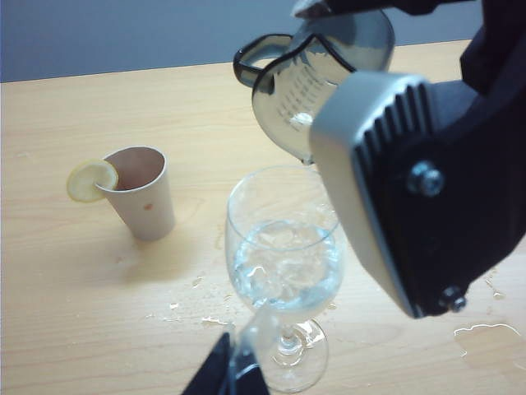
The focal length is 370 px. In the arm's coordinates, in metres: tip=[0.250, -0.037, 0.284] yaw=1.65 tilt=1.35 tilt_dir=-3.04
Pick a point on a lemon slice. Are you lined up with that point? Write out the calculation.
Lemon slice: at (94, 172)
Where the gripper would land, going straight down: below the picture
Error right in the picture ≈ -0.183 m
Error up in the picture ≈ 0.251 m
Picture right, in the arm's axes = (cos(yaw), sin(yaw)) = (cos(1.65), sin(1.65)) = (-0.079, 0.997)
Picture up, in the arm's axes = (-sin(yaw), cos(yaw)) = (-0.997, -0.079)
Move = error right * picture right + error up * picture up = -0.183 * (-0.079, 0.997) + 0.251 * (-0.997, -0.079) = (-0.236, -0.202) m
Target = tip + move = (0.250, -0.037) + (-0.236, -0.202) = (0.014, -0.239) m
Distance to move = sqrt((-0.236)^2 + (-0.202)^2) = 0.311 m
Lined up (within 0.02 m)? 0.311 >= 0.02, so no
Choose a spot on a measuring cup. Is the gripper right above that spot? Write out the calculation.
Measuring cup: at (331, 47)
Where the gripper would land, going straight down: below the picture
Error right in the picture ≈ 0.038 m
Error up in the picture ≈ 0.124 m
Picture right, in the arm's axes = (cos(yaw), sin(yaw)) = (cos(1.65), sin(1.65)) = (-0.079, 0.997)
Picture up, in the arm's axes = (-sin(yaw), cos(yaw)) = (-0.997, -0.079)
Move = error right * picture right + error up * picture up = 0.038 * (-0.079, 0.997) + 0.124 * (-0.997, -0.079) = (-0.127, 0.028) m
Target = tip + move = (0.250, -0.037) + (-0.127, 0.028) = (0.123, -0.009) m
Distance to move = sqrt((-0.127)^2 + 0.028^2) = 0.130 m
Lined up (within 0.02 m)? 0.130 >= 0.02, so no
